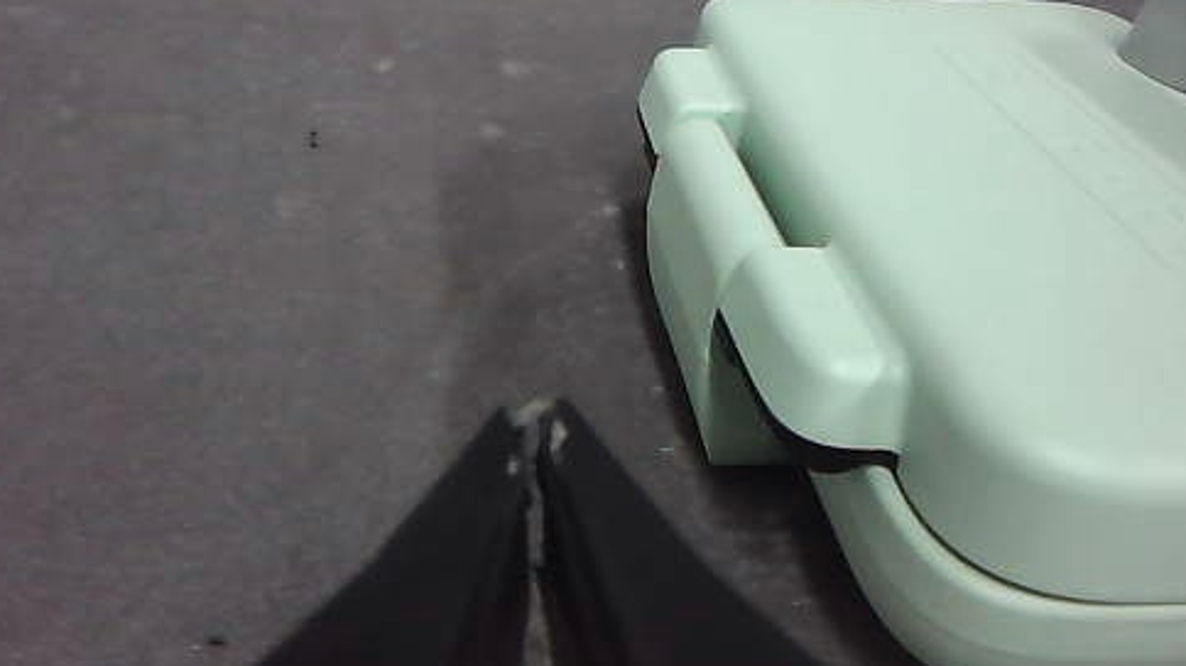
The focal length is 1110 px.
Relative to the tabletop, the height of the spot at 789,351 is 0.067 m.
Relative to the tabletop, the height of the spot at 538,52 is 0.000 m.
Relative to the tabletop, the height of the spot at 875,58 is 0.083 m.
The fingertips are 0.126 m off the tabletop.
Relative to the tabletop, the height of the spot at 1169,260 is 0.080 m.
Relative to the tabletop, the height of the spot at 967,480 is 0.066 m.
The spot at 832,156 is 0.082 m above the tabletop.
